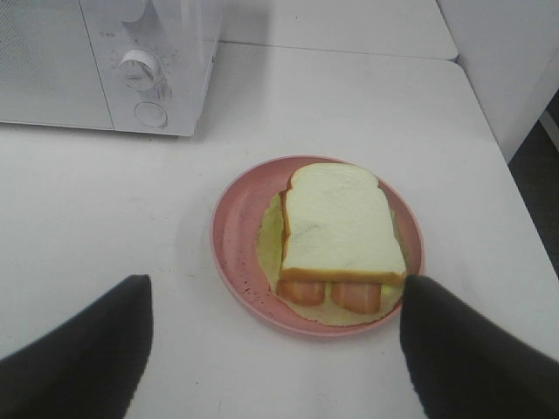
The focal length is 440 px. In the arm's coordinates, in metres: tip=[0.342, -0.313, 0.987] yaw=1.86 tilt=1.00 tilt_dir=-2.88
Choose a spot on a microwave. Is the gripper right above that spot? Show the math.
Microwave: pixel (98, 65)
Where the gripper would land: below the picture
Offset right in the picture ≈ -0.169 m
Offset up in the picture ≈ 0.327 m
Picture right, in the arm's axes = (cos(yaw), sin(yaw)) = (cos(1.86), sin(1.86)) = (-0.285, 0.958)
Picture up, in the arm's axes = (-sin(yaw), cos(yaw)) = (-0.958, -0.285)
Move = offset right · picture right + offset up · picture up = -0.169 · (-0.285, 0.958) + 0.327 · (-0.958, -0.285) = (-0.265, -0.255) m
New position = tip + move = (0.342, -0.313) + (-0.265, -0.255) = (0.077, -0.568) m
Distance to move = √((-0.265)² + (-0.255)²) = 0.368 m
Lined up (within 0.02 m)? 0.368 ≥ 0.02, so no
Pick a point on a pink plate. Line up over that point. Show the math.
Pink plate: pixel (243, 202)
Where the gripper would land: below the picture
Offset right in the picture ≈ -0.017 m
Offset up in the picture ≈ 0.221 m
Picture right, in the arm's axes = (cos(yaw), sin(yaw)) = (cos(1.86), sin(1.86)) = (-0.285, 0.958)
Picture up, in the arm's axes = (-sin(yaw), cos(yaw)) = (-0.958, -0.285)
Move = offset right · picture right + offset up · picture up = -0.017 · (-0.285, 0.958) + 0.221 · (-0.958, -0.285) = (-0.207, -0.079) m
New position = tip + move = (0.342, -0.313) + (-0.207, -0.079) = (0.135, -0.392) m
Distance to move = √((-0.207)² + (-0.079)²) = 0.222 m
Lined up before the move (within 0.02 m)? 0.222 ≥ 0.02, so no
